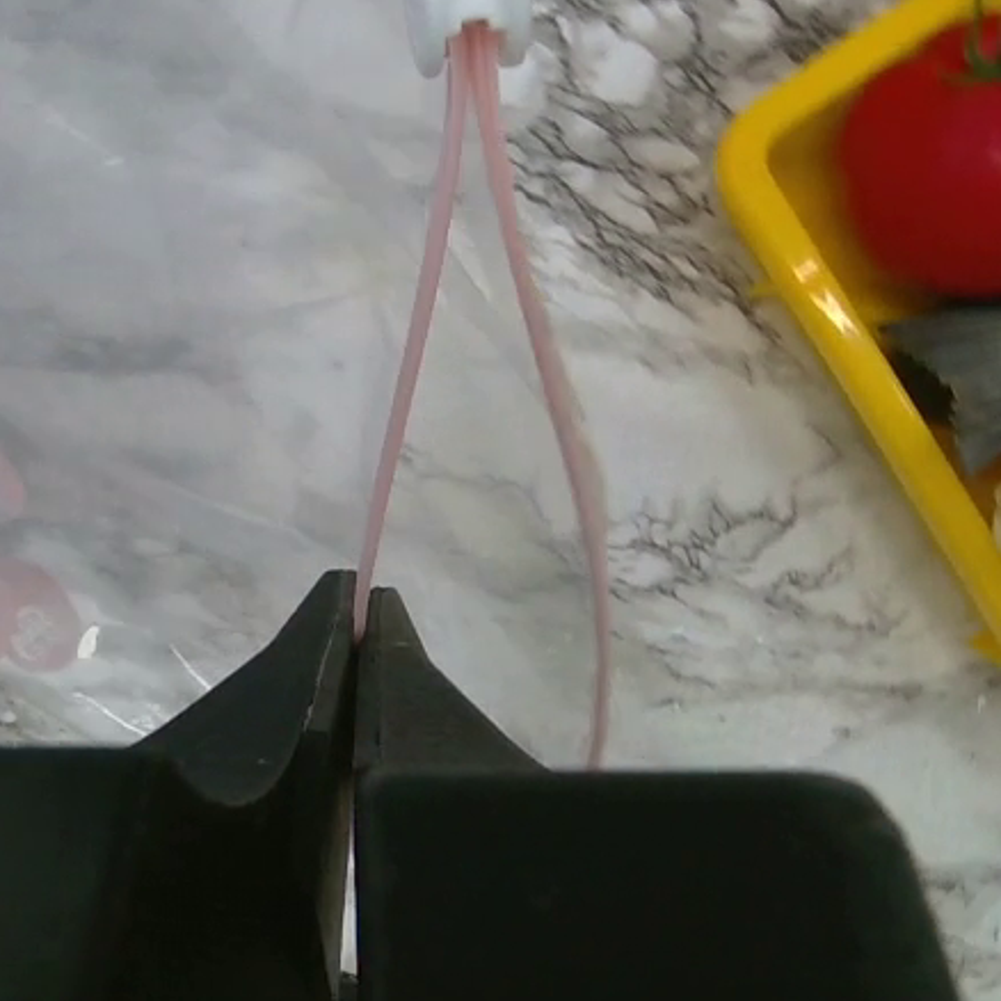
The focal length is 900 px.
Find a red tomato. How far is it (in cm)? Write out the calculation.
Location: (979, 170)
Endpoints: (979, 21), (979, 295)
Size in the image = 295 - 21 = 274 px
True size ≈ 7.4 cm
Distance = focal length * true size / size in the image = 900 * 7.4 / 274 = 24.3 cm
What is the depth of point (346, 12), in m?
0.308
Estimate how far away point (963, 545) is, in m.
0.261
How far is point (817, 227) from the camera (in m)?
0.295
